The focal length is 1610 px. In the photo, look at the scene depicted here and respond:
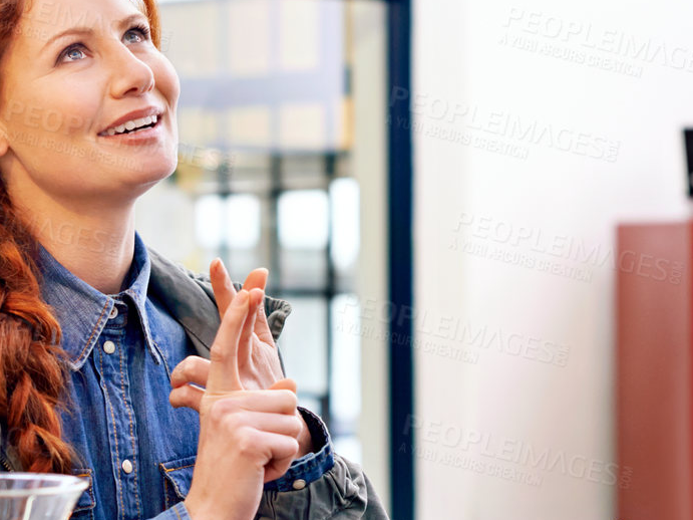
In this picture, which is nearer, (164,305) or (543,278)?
(164,305)

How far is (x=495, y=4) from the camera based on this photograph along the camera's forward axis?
16.1ft

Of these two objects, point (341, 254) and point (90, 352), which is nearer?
point (90, 352)

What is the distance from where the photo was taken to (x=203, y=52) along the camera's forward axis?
503 cm

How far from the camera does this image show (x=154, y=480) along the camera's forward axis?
198cm

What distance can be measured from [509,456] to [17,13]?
3.16 m

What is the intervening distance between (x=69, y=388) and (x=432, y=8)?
323 cm

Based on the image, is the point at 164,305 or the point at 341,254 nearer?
the point at 164,305

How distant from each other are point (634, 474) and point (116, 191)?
130 inches

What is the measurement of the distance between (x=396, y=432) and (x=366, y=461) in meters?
0.13

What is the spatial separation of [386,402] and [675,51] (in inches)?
58.0

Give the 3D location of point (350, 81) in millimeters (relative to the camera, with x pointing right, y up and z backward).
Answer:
(13, 571, -5150)

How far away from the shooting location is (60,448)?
72.5 inches

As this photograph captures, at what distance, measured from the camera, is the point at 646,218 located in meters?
5.14

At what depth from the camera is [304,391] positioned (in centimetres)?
523

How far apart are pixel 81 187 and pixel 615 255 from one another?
3311 mm

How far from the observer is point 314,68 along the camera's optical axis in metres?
5.15

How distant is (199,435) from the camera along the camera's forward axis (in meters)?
1.95

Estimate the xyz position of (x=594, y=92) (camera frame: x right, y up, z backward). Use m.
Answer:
(0.79, 0.53, -5.04)

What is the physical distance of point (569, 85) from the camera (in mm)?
5003

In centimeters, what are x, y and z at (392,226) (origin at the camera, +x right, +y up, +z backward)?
(15, 11, -509)
